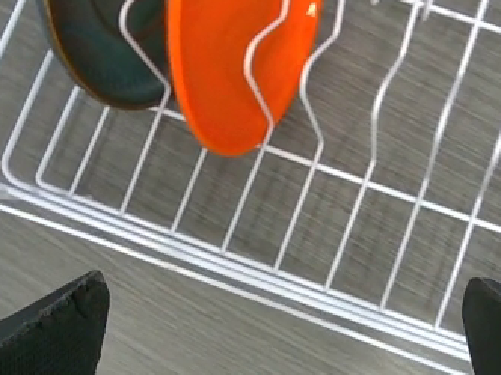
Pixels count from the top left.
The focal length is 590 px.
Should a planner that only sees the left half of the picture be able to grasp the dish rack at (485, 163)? No.
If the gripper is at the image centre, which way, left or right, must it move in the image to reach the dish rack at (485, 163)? Right.
